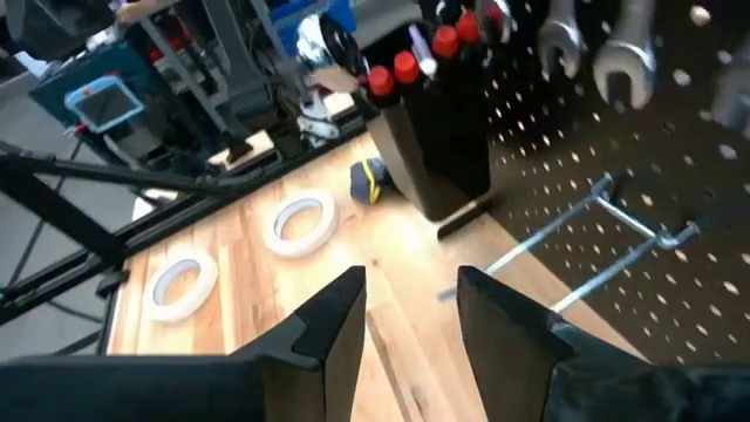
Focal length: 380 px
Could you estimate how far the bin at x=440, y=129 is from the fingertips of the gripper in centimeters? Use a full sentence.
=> The straight-line distance between the gripper tips and the bin at x=440, y=129 is 17.2 cm.
